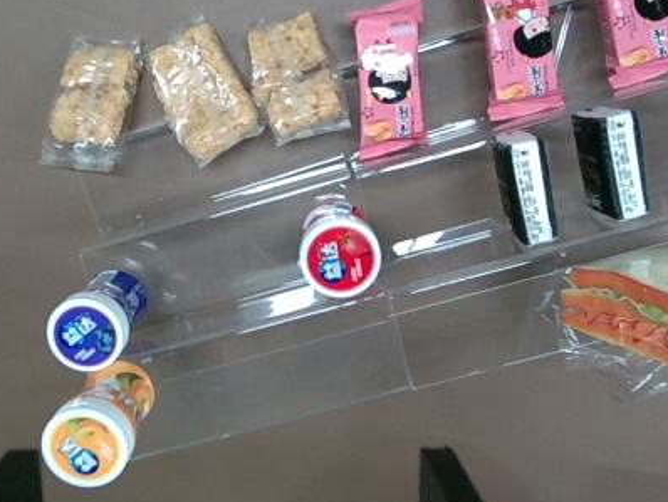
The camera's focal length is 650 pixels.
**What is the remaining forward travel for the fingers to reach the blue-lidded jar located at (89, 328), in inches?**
11.4

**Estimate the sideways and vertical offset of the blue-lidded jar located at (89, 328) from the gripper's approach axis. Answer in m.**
0.123 left, then 0.051 down

